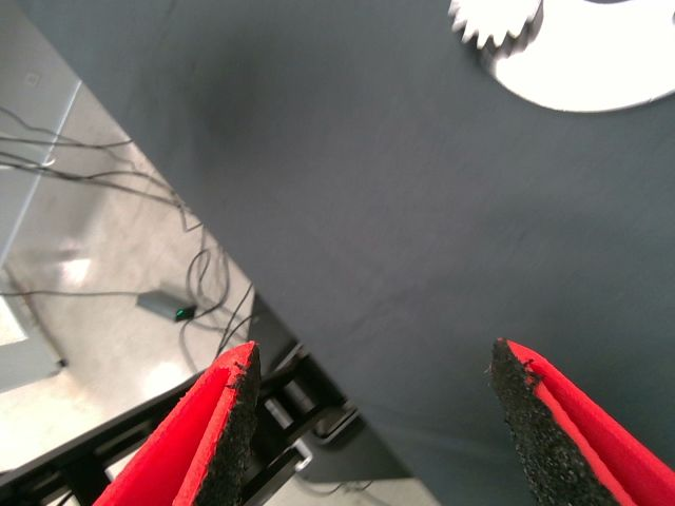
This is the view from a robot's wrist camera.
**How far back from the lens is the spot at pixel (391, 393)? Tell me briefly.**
It's roughly 25.2 cm from the lens.

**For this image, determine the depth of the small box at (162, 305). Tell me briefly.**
The small box at (162, 305) sits about 154.9 cm away.

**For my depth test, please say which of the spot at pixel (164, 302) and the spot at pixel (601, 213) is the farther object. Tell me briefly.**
the spot at pixel (164, 302)

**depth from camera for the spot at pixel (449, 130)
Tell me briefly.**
Approximately 22.4 cm.

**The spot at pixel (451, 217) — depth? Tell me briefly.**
It's 22.9 cm away.

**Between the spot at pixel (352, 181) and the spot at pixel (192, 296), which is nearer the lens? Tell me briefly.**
The spot at pixel (352, 181), I think.

